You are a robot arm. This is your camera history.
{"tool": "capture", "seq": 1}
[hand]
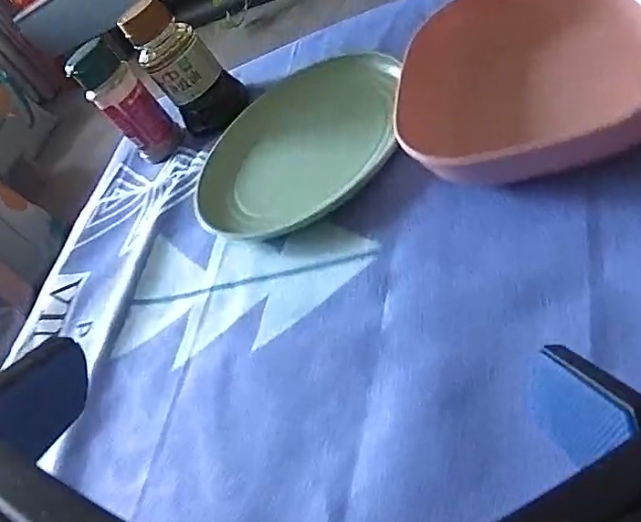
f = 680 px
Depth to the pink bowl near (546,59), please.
11.1 in.
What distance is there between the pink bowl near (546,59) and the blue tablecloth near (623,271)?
4.8 in.
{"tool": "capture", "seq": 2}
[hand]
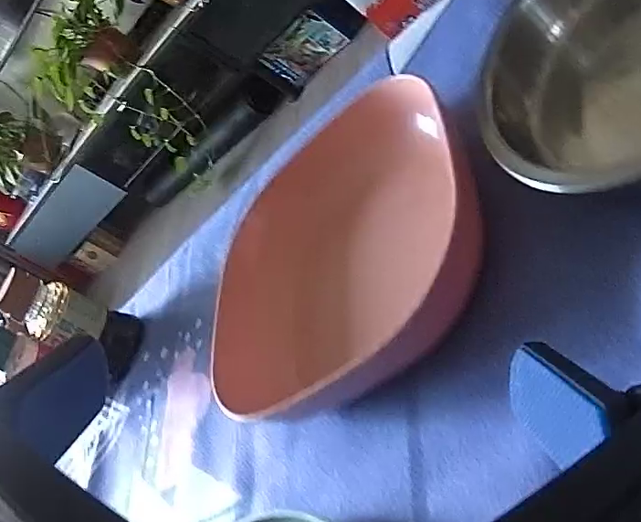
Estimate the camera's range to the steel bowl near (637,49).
7.4 in.
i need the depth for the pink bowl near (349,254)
10.5 in.
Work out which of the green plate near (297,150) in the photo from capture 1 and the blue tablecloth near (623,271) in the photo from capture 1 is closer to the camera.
The blue tablecloth.
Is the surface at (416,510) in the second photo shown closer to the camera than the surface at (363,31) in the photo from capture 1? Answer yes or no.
Yes.
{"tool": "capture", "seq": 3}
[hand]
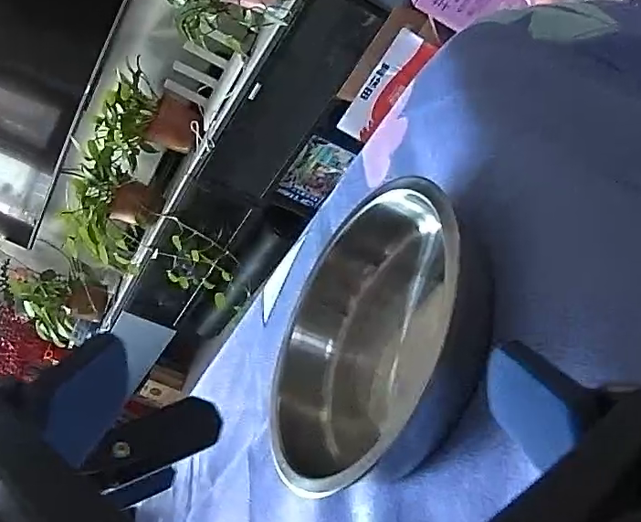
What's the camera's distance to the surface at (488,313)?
7.4 in.
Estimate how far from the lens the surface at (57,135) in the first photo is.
79.2 in.
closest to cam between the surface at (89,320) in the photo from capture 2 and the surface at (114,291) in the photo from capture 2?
The surface at (89,320) in the photo from capture 2.
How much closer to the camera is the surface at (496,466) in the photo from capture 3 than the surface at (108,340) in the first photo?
6.5 in.
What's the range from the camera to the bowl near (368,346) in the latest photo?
9.9 in.
